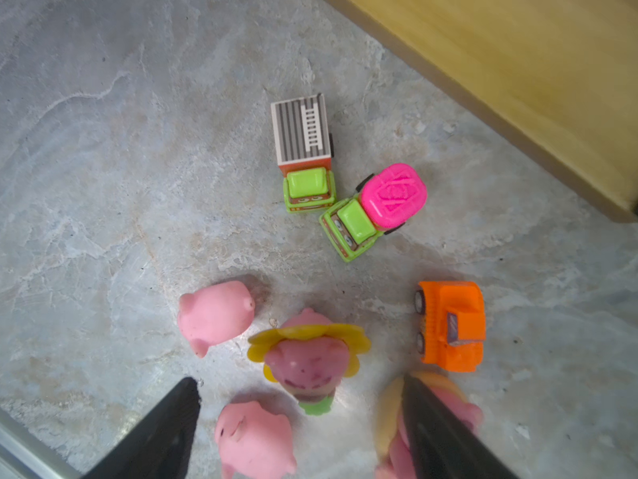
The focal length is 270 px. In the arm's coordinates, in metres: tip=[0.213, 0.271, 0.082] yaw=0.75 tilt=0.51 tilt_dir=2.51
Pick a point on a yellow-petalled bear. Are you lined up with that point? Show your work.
Yellow-petalled bear: at (308, 357)
Where the gripper would land: (301, 372)
Offset right in the image ~ 0.003 m
Offset up in the image ~ 0.006 m
Image right, in the arm's axes = (cos(yaw), sin(yaw)) = (cos(0.75), sin(0.75)) = (0.732, 0.682)
Image up, in the arm's axes = (-sin(yaw), cos(yaw)) = (-0.682, 0.732)
Move = offset right * image right + offset up * image up = 0.003 * (0.732, 0.682) + 0.006 * (-0.682, 0.732) = (-0.002, 0.006) m
New position = tip + move = (0.213, 0.271) + (-0.002, 0.006) = (0.211, 0.277) m
Distance to move = sqrt((-0.002)**2 + 0.006**2) = 0.006 m
Lined up (within 0.02 m)? 0.006 < 0.02, so yes
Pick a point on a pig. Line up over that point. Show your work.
Pig: at (255, 440)
Where the gripper would land: (301, 372)
Offset right in the image ~ -0.028 m
Offset up in the image ~ -0.048 m
Image right, in the arm's axes = (cos(yaw), sin(yaw)) = (cos(0.75), sin(0.75)) = (0.732, 0.682)
Image up, in the arm's axes = (-sin(yaw), cos(yaw)) = (-0.682, 0.732)
Move = offset right * image right + offset up * image up = -0.028 * (0.732, 0.682) + (-0.048) * (-0.682, 0.732) = (0.012, -0.054) m
New position = tip + move = (0.213, 0.271) + (0.012, -0.054) = (0.225, 0.217) m
Distance to move = sqrt(0.012**2 + (-0.054)**2) = 0.055 m
Already lined up (within 0.02 m)? 0.055 >= 0.02, so no
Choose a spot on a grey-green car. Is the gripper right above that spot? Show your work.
Grey-green car: at (304, 153)
Where the gripper would land: (301, 372)
Offset right in the image ~ 0.000 m
Offset up in the image ~ 0.089 m
Image right, in the arm's axes = (cos(yaw), sin(yaw)) = (cos(0.75), sin(0.75)) = (0.732, 0.682)
Image up, in the arm's axes = (-sin(yaw), cos(yaw)) = (-0.682, 0.732)
Move = offset right * image right + offset up * image up = 0.000 * (0.732, 0.682) + 0.089 * (-0.682, 0.732) = (-0.061, 0.065) m
New position = tip + move = (0.213, 0.271) + (-0.061, 0.065) = (0.152, 0.336) m
Distance to move = sqrt((-0.061)**2 + 0.065**2) = 0.089 m
Lined up (within 0.02 m)? 0.089 >= 0.02, so no
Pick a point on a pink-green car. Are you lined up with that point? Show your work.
Pink-green car: at (376, 212)
Where the gripper would land: (301, 372)
Offset right in the image ~ 0.033 m
Offset up in the image ~ 0.063 m
Image right, in the arm's axes = (cos(yaw), sin(yaw)) = (cos(0.75), sin(0.75)) = (0.732, 0.682)
Image up, in the arm's axes = (-sin(yaw), cos(yaw)) = (-0.682, 0.732)
Move = offset right * image right + offset up * image up = 0.033 * (0.732, 0.682) + 0.063 * (-0.682, 0.732) = (-0.019, 0.069) m
New position = tip + move = (0.213, 0.271) + (-0.019, 0.069) = (0.194, 0.340) m
Distance to move = sqrt((-0.019)**2 + 0.069**2) = 0.072 m
Lined up (within 0.02 m)? 0.072 >= 0.02, so no
